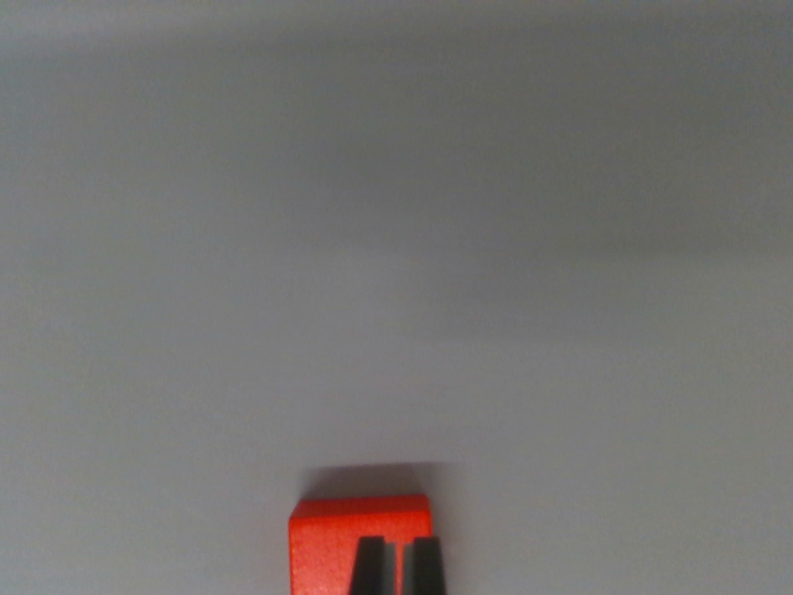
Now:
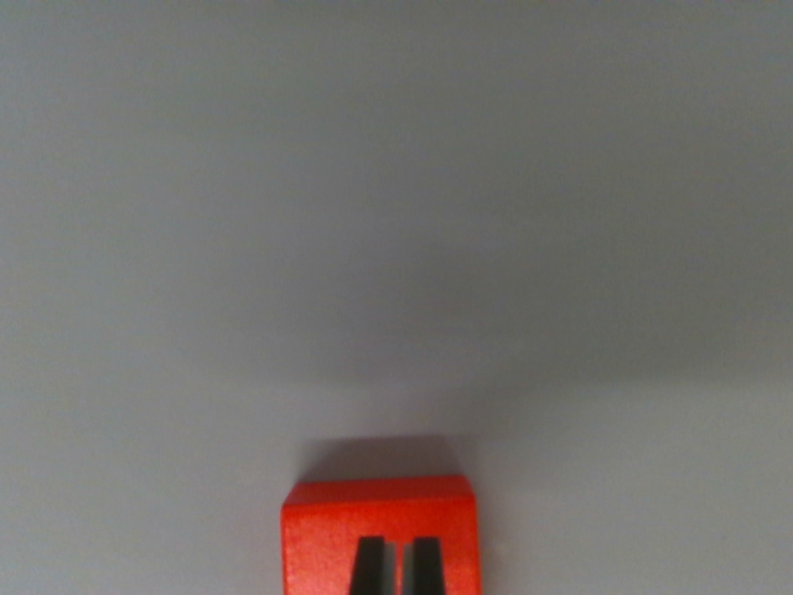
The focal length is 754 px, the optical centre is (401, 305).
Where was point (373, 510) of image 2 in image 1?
[355, 521]
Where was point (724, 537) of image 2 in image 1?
[622, 540]
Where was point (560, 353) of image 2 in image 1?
[498, 402]
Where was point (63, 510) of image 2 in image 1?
[125, 521]
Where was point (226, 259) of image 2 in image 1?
[246, 332]
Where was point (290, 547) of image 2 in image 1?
[295, 548]
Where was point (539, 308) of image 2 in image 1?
[482, 367]
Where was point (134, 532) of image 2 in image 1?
[178, 537]
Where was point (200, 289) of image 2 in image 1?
[227, 355]
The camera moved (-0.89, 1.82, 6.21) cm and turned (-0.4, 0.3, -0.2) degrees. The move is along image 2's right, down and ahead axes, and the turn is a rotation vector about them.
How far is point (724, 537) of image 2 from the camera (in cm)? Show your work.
Same point in image 1: (622, 540)
Lens distortion: small
Without the rotation = (622, 540) rotated by (0.4, -0.3, 0.2) degrees = (616, 535)
Parallax in x = 616 - 724 = -108 px
Pixels from centre = 616 - 401 = 215 px
Depth = (focal length * move right - pixels from centre * move ahead) / parallax = (754 * (-0.89) - 215 * 6.21) / (-108) = (-671.06 - 1335.15) / (-108) = -2006.21 / (-108) = 18.6 cm
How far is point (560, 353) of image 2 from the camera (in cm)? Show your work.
Same point in image 1: (498, 402)
Lens distortion: small
Without the rotation = (498, 402) rotated by (0.4, -0.3, 0.2) degrees = (494, 397)
Parallax in x = 494 - 560 = -66 px
Pixels from centre = 494 - 401 = 93 px
Depth = (focal length * move right - pixels from centre * move ahead) / parallax = (754 * (-0.89) - 93 * 6.21) / (-66) = (-671.06 - 577.53) / (-66) = -1248.59 / (-66) = 18.9 cm
